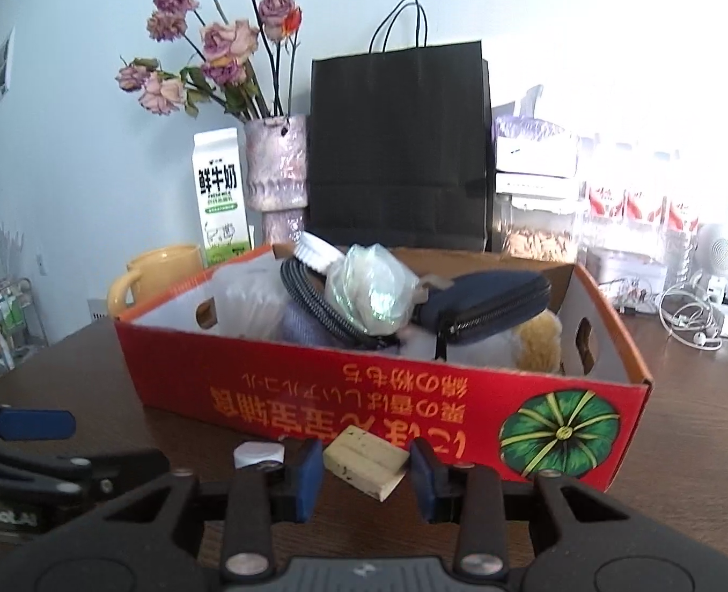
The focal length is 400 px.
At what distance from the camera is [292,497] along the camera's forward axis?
8.3 cm

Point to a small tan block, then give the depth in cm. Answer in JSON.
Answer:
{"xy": [359, 457], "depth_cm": 13.2}

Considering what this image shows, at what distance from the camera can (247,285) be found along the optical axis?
0.29 meters

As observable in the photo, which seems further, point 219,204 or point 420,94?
point 219,204

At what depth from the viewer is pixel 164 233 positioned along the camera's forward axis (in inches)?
34.69

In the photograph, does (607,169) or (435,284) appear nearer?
(435,284)

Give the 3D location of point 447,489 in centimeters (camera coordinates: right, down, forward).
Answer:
(2.1, 4.8, 9.0)

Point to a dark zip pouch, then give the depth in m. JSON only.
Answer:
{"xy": [483, 300], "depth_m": 0.201}

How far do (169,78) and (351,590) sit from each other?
662mm

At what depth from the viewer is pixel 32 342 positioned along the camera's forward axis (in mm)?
1436

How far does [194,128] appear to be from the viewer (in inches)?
29.66

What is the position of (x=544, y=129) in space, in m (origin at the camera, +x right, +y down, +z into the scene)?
(0.209, -0.203, 0.408)

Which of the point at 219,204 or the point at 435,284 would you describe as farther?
the point at 219,204

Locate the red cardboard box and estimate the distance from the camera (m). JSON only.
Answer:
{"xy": [311, 389], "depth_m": 0.200}

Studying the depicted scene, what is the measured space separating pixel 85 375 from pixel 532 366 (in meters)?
0.40

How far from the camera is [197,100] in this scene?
0.54 m

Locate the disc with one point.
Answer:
(257, 454)

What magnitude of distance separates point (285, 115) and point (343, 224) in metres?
0.19

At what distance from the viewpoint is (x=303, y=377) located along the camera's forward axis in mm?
199

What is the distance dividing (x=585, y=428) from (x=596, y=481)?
0.126 feet

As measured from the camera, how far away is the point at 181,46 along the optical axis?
27.34 inches
